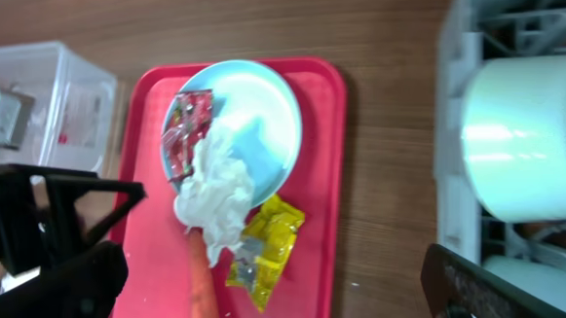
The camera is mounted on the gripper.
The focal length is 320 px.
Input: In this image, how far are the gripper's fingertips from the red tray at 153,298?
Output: 14.6 in
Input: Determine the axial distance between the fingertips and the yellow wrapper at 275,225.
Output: 7.7 in
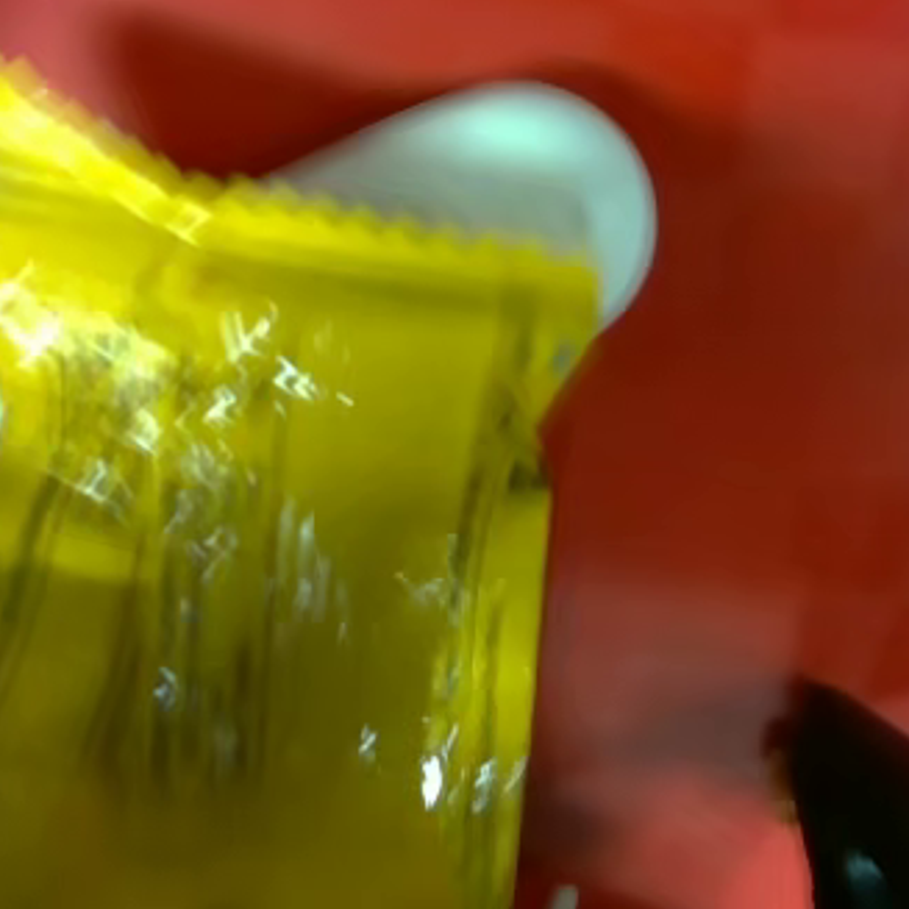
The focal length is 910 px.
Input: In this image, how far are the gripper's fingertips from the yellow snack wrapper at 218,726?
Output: 1.4 in
